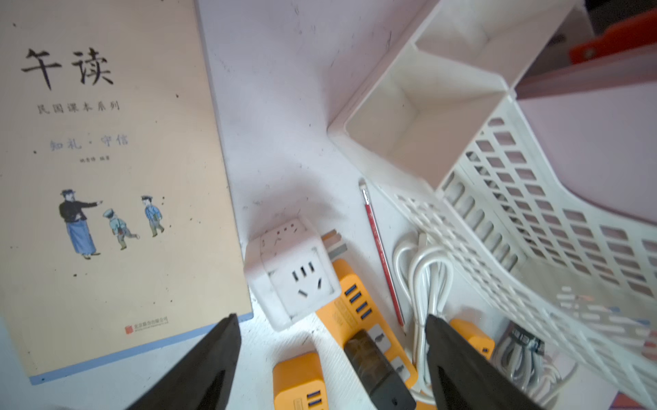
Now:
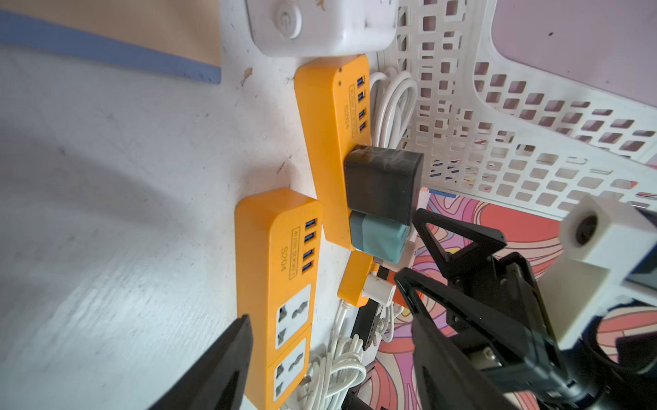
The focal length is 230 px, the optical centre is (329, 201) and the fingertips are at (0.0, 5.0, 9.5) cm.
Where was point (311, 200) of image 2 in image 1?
[308, 380]
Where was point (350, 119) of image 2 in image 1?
[343, 318]
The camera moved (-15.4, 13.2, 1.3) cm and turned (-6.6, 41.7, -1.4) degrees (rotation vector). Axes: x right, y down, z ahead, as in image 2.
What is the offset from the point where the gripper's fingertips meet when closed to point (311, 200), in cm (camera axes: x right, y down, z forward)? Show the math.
Match in image 1: (308, 380)
Lens distortion: small
Without the rotation = (308, 380) rotated by (6.6, -41.7, 1.4) degrees = (92, 402)
Parallax in x = 92 − 311 = -219 px
Pixels from centre = 92 − 329 = -237 px
Depth = (focal length × move right − pixels from centre × move ahead) / parallax = (230 × (-15.4) − (-237) × 1.3) / (-219) = (-3542 − (-308.1)) / (-219) = -3233.9 / (-219) = 14.8 cm
Right of the camera = (x − centre x) × depth / focal length = (311 − 329) × 14.8 / 230 = -1.2 cm
Down from the camera = (y − centre y) × depth / focal length = (200 − 201) × 14.8 / 230 = -0.1 cm
Offset = (right, down, depth) − fingertips = (-1.2, -0.1, 14.8) − (0.0, 5.0, 9.5) = (-1.2, -5.1, 5.3) cm
Would closing now pinch that exact spot? no
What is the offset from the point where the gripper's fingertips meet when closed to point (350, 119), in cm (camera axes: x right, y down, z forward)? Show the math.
Match in image 1: (343, 318)
Lens distortion: small
Without the rotation = (343, 318) rotated by (6.6, -41.7, 1.4) degrees = (149, 309)
Parallax in x = 149 − 350 = -201 px
Pixels from centre = 149 − 329 = -180 px
Depth = (focal length × move right − pixels from centre × move ahead) / parallax = (230 × (-15.4) − (-180) × 1.3) / (-201) = (-3542 − (-234)) / (-201) = -3308 / (-201) = 16.5 cm
Right of the camera ≈ 1.5 cm
Down from the camera ≈ -5.6 cm
Offset = (right, down, depth) − fingertips = (1.5, -5.6, 16.5) − (0.0, 5.0, 9.5) = (1.5, -10.6, 7.0) cm
Would closing now pinch that exact spot? no
